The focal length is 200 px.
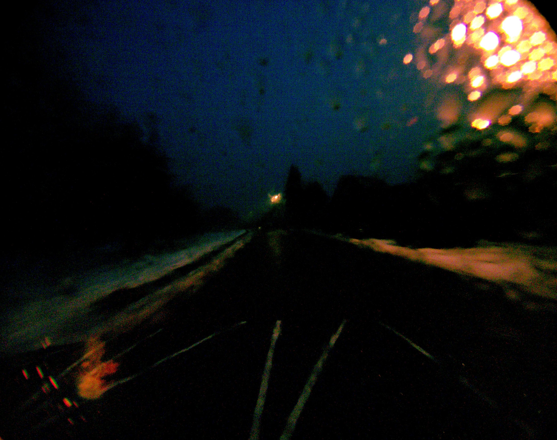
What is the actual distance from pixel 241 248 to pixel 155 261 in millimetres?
4521

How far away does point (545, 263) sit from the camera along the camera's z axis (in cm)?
684

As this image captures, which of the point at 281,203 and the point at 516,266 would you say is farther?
the point at 281,203

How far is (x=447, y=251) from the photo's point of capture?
9.55 metres

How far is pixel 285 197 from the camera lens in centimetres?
5006

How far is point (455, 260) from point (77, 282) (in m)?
13.3

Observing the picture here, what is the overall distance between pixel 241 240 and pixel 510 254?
14972 millimetres

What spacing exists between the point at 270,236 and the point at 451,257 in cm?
1617

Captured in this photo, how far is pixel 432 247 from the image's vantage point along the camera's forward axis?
9.04 meters

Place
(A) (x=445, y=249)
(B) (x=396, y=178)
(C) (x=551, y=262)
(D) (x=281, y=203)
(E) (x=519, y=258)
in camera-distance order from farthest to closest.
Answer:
(D) (x=281, y=203)
(A) (x=445, y=249)
(E) (x=519, y=258)
(C) (x=551, y=262)
(B) (x=396, y=178)

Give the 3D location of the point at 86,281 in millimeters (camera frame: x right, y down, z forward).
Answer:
(-6520, 1988, 6600)

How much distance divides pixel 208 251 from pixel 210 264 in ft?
8.25

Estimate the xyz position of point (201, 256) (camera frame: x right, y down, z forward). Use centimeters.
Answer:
(-361, 157, 905)

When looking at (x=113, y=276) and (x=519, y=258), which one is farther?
(x=519, y=258)

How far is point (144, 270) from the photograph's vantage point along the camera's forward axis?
272 inches

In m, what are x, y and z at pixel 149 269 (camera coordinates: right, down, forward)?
(-4.62, 1.68, 6.96)

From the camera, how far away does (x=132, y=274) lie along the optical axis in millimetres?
6525

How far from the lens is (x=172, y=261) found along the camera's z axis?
7984 millimetres

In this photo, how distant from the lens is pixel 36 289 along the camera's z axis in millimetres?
6681

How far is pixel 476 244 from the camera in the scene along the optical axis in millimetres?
9314

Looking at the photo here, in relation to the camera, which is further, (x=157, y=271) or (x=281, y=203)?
(x=281, y=203)

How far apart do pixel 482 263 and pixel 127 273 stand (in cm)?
1234

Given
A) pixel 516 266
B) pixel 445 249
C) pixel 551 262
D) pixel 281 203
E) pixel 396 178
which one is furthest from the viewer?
pixel 281 203
